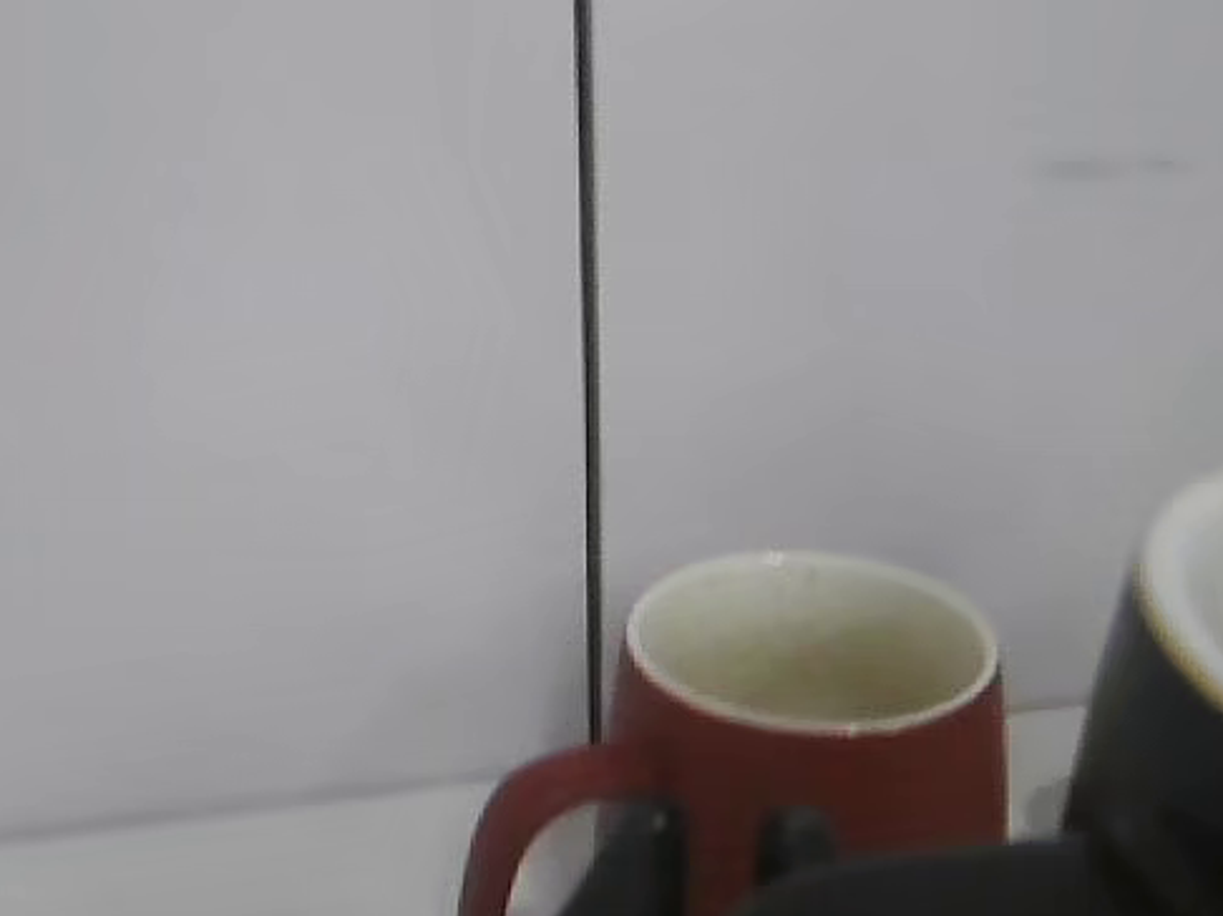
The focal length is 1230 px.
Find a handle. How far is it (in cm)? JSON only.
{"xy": [575, 778], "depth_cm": 24.4}
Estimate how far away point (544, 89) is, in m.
0.287
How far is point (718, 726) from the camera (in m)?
0.234
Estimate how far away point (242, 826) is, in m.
0.336
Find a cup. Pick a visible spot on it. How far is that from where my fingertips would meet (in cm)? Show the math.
Where the fingertips would meet: pixel (714, 886), depth ≈ 12.0 cm
Cup: pixel (821, 680), depth ≈ 29.7 cm
Forward = object depth − fingertip depth = 29.7 − 12.0 = 17.7 cm
Right of the fingertips ≈ 2.9 cm
Down from the fingertips ≈ -0.3 cm
Total distance = √(forward² + right² + down²) = √(17.7² + 2.9² + (-0.3)²) = 17.9 cm
